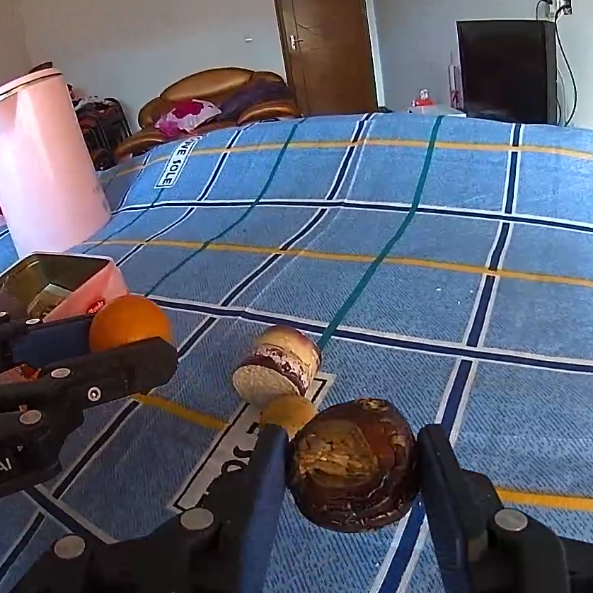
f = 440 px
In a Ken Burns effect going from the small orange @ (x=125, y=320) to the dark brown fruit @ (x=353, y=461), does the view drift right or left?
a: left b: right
b
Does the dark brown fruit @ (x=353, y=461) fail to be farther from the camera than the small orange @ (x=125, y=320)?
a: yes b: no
a
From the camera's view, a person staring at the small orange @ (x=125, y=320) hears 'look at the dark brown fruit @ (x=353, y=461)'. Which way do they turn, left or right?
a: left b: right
b
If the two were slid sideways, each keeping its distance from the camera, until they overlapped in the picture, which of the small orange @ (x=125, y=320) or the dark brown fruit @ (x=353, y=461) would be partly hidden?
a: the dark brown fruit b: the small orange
b
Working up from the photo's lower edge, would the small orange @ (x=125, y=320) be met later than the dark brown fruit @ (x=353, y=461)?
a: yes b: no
a
